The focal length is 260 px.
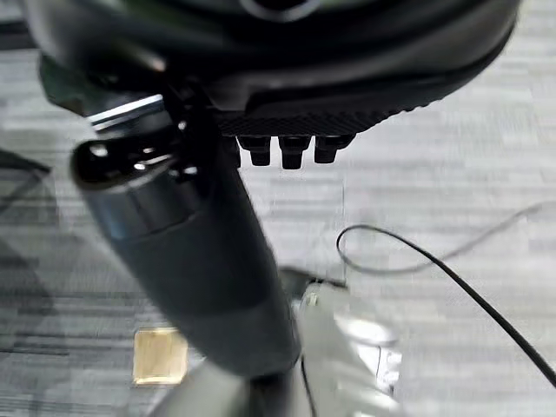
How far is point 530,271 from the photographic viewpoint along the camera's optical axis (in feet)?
2.005

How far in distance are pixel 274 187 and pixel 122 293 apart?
1.512 ft

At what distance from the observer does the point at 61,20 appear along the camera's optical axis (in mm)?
44

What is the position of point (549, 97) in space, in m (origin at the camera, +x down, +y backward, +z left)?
(-0.319, -0.682, -0.727)

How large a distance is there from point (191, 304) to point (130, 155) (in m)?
0.039

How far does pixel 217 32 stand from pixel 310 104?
2.4 cm

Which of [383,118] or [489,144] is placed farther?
[489,144]

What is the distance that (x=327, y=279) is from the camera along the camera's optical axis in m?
0.625

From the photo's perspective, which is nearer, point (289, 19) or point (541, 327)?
point (289, 19)

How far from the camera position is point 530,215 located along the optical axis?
63.0cm

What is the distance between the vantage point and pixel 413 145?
0.677 metres

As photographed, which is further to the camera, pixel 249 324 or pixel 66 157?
pixel 66 157

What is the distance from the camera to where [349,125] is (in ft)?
0.243

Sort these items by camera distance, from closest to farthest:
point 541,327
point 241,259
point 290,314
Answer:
point 241,259, point 290,314, point 541,327

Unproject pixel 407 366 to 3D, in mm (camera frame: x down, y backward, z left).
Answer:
(340, -599, -298)

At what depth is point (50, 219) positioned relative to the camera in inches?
27.19

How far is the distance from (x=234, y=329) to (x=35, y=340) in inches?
33.22

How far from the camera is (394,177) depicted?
2.179ft

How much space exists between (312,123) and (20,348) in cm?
91.4

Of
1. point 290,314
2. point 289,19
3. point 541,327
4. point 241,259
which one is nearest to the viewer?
point 289,19

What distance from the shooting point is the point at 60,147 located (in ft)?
2.395

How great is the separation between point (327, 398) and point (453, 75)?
0.149 m

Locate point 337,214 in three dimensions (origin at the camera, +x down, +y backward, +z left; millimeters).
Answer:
(-8, -655, -152)
